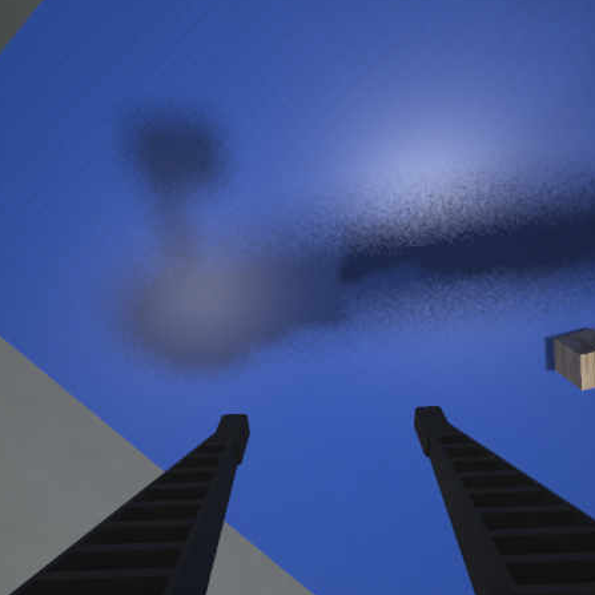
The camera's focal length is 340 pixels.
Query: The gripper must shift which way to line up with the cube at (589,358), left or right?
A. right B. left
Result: A. right
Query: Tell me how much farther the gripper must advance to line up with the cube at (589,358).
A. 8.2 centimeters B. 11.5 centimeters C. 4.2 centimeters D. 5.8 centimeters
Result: A. 8.2 centimeters
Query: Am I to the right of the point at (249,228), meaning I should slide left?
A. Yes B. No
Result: A. Yes
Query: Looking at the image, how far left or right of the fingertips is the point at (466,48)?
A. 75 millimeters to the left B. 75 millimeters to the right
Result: B. 75 millimeters to the right
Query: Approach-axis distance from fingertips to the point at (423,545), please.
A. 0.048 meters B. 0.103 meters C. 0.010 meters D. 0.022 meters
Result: B. 0.103 meters
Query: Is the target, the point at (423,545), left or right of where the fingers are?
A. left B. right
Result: B. right
